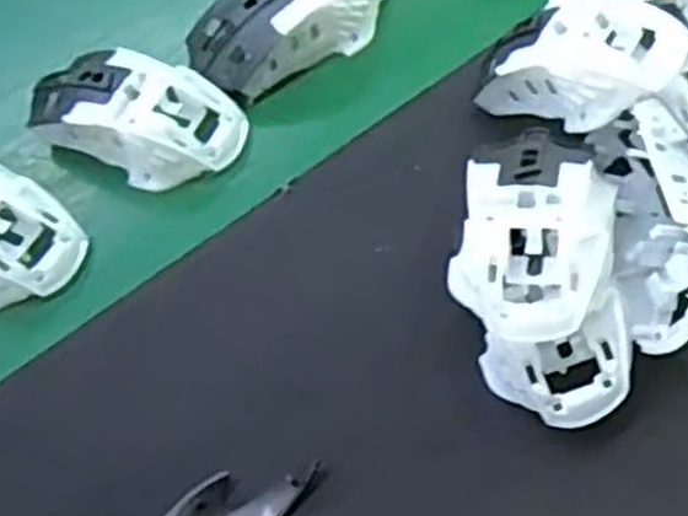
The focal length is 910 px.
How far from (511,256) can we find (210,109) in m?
0.201

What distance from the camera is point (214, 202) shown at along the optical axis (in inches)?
19.33

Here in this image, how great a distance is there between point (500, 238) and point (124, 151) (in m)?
0.223

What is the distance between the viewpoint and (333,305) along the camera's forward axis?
435 mm

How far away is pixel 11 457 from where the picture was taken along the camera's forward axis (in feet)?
1.353

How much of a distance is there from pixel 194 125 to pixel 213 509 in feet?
0.664

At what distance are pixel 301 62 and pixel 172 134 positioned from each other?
0.087 metres

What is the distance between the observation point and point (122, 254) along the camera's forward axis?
477 mm

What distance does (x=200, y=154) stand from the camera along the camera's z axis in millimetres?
484

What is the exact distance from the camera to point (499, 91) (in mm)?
442

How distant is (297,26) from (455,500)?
26.6 centimetres

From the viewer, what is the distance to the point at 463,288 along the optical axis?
369 mm

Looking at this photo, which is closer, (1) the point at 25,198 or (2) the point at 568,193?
(2) the point at 568,193

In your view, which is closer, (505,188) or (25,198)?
(505,188)

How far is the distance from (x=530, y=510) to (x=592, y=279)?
10.1 centimetres

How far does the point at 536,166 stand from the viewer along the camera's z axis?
0.376 m

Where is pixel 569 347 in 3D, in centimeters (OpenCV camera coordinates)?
(9.6, 3.8, 37.5)

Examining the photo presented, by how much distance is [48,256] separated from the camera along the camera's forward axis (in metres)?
0.467

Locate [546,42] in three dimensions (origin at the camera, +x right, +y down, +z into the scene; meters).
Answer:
(0.093, -0.098, 0.412)

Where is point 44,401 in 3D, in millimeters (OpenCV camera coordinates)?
(-128, 64, 423)
